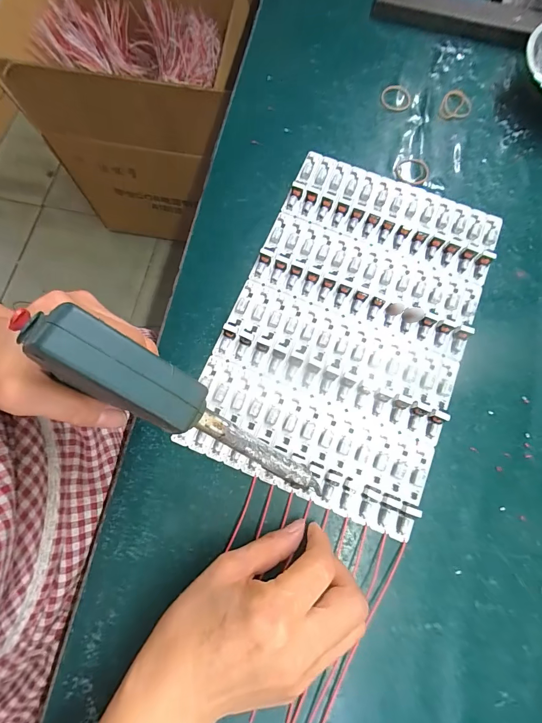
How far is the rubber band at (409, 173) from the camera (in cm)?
34.4
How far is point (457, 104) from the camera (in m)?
0.364
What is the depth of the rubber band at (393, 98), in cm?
36.7
